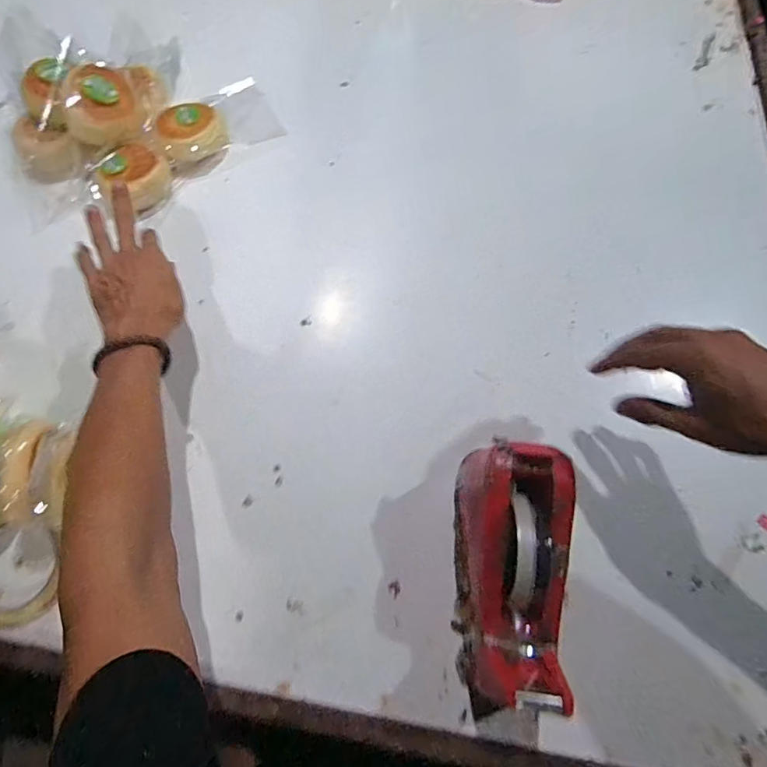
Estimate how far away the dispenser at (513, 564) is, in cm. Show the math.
Opposite edges: (515, 441), (512, 708)
Actual size ≈ 22.8 cm
Size in the image = √((515 - 512)² + (708 - 441)²) = 267 px
Focal length ≈ 470 px
Distance from the camera = focal length × actual size / size in the image = 470 × 22.8 / 267 = 40.1 cm
